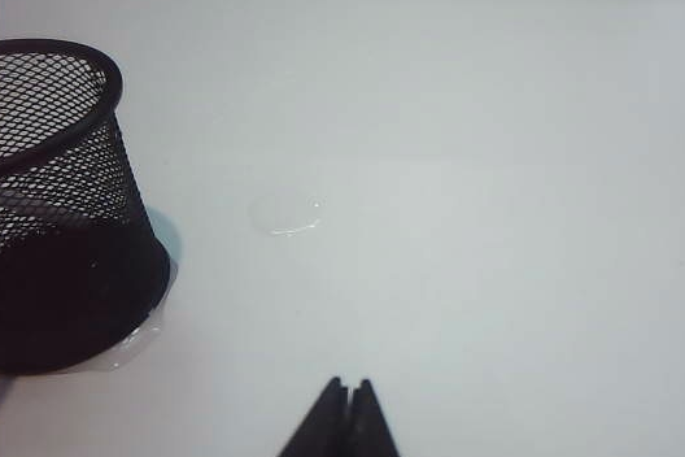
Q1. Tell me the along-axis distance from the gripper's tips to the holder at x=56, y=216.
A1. 0.104 m

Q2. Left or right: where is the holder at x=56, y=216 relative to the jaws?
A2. Left

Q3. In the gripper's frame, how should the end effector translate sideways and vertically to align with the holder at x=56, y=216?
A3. Left 0.115 m, down 0.039 m

